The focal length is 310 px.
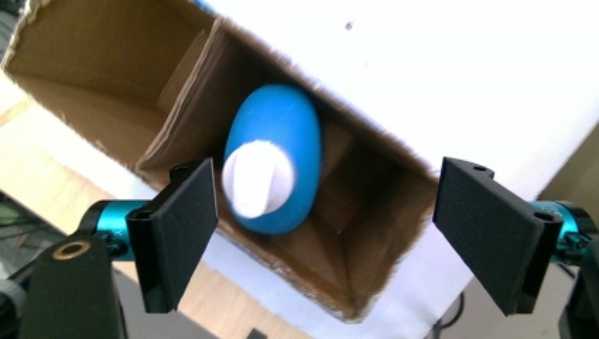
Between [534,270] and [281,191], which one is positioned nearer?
[534,270]

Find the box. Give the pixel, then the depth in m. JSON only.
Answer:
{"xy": [126, 64], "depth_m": 0.265}

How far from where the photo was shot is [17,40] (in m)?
0.18

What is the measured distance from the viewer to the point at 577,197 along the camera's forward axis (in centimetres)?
43.5

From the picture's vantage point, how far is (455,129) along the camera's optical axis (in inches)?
12.44

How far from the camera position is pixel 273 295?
35.8cm

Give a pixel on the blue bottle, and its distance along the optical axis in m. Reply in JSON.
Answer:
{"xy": [290, 134], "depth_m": 0.156}

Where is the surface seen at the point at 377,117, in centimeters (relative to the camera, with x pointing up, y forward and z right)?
(5.4, 32.2, 8.2)

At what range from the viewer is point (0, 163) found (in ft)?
1.29

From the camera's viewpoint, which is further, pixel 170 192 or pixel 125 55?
pixel 125 55

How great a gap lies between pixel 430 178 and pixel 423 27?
0.21 metres

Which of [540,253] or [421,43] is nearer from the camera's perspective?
[540,253]

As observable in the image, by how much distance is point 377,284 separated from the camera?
0.589 feet

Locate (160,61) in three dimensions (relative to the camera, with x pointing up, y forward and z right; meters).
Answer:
(0.108, 0.304, -0.139)

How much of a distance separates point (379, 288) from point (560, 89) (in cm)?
29.0

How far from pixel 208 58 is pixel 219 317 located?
326mm

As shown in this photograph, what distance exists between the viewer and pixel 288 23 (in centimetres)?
32.1

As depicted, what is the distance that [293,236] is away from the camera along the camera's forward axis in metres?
0.23

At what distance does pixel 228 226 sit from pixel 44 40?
0.538 ft
